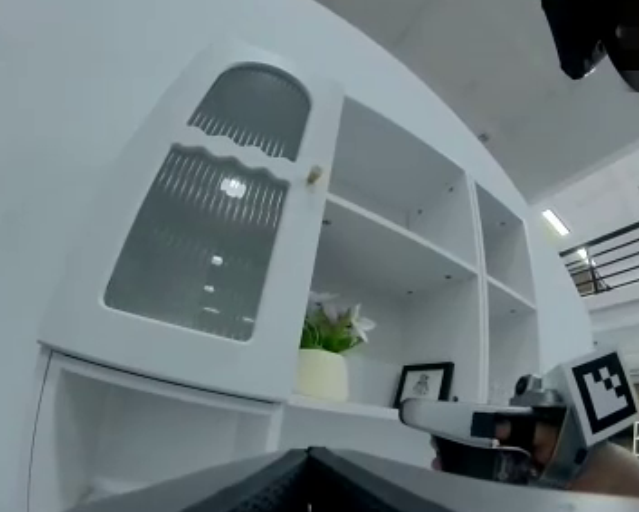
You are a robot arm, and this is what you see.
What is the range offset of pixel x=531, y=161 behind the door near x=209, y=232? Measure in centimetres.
Approx. 399.7 centimetres
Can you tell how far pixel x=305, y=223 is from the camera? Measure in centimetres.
Approx. 39.4 centimetres
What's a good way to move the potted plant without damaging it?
Hold it firmly by the pot and keep it upright, without squeezing the flowers or leaves.
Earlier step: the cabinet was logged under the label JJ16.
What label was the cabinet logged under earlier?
JJ16
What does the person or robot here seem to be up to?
It seems to be working at a white cabinet, perhaps to open or close its door or handle things on its shelves.
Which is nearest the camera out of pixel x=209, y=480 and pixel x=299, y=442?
Pixel x=209, y=480
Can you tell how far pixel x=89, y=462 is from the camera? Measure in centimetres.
Approx. 28.2 centimetres
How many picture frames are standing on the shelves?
Just one
